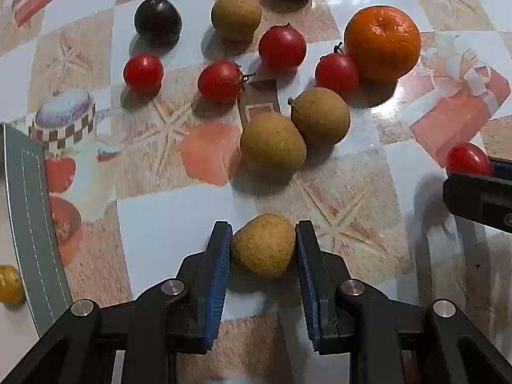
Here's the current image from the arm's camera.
Question: Suppose a caption reads 'the tan round fruit at (261, 247) appears on the right side of the orange at (381, 37)'. Is the caption correct?
Answer: no

Question: Which has less clearance from the photo's bottom edge, the tan round fruit at (261, 247) or the orange at (381, 37)?
Answer: the tan round fruit

Question: If the orange at (381, 37) is dragged toward the tan round fruit at (261, 247), which side of the orange at (381, 37) trails, right or left?
Answer: right

Question: A curtain is lowered over the photo from its top edge. Which of the tan round fruit at (261, 247) or the orange at (381, 37) gets covered first?
Answer: the orange

